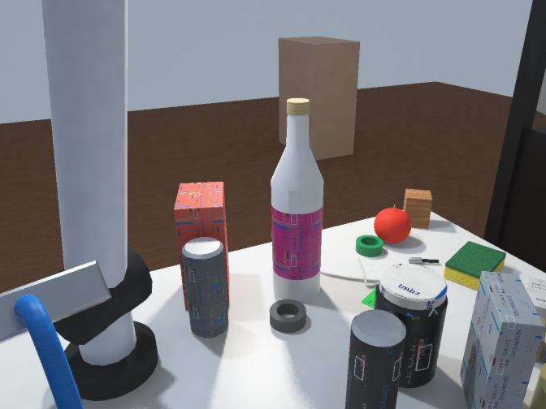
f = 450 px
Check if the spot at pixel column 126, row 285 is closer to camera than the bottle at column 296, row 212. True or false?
True
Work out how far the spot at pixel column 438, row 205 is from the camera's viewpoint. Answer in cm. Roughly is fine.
About 256 cm from the camera.
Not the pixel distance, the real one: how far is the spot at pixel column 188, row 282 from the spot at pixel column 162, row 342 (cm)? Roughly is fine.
Looks like 10 cm.
